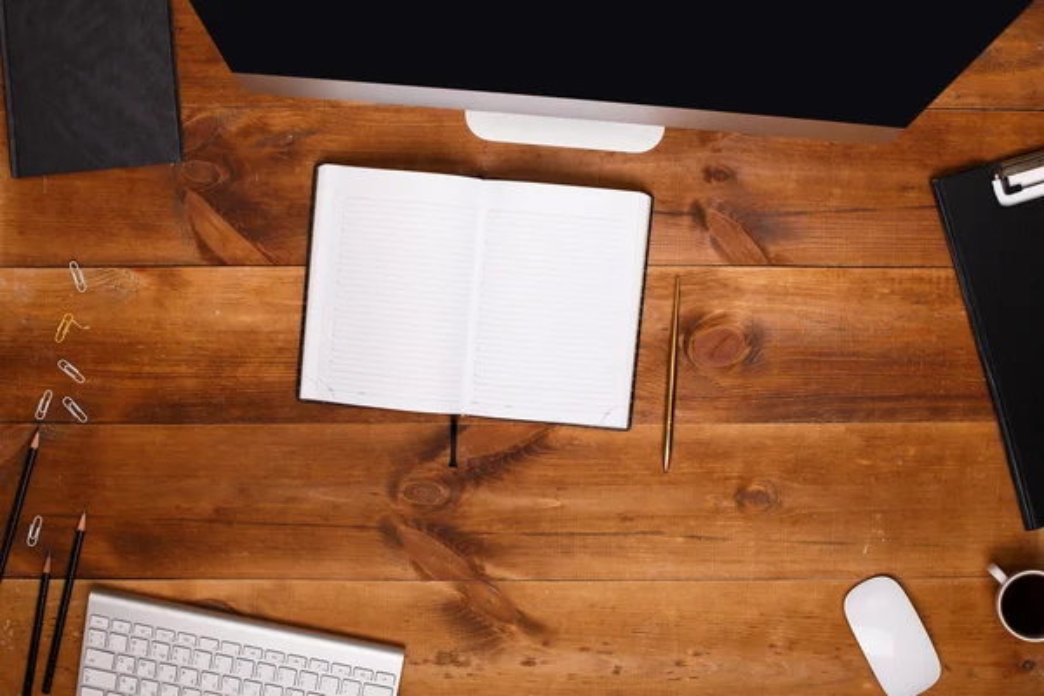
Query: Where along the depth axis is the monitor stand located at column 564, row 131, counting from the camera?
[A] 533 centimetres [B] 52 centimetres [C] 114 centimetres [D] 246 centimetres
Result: [C]
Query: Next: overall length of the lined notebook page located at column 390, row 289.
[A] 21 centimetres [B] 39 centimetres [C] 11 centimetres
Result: [A]
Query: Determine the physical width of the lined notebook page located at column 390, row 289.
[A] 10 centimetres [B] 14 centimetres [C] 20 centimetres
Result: [B]
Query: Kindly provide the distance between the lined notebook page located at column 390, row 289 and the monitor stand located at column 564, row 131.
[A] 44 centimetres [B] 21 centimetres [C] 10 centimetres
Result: [B]
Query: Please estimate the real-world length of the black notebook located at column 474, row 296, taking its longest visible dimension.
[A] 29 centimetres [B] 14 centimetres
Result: [A]
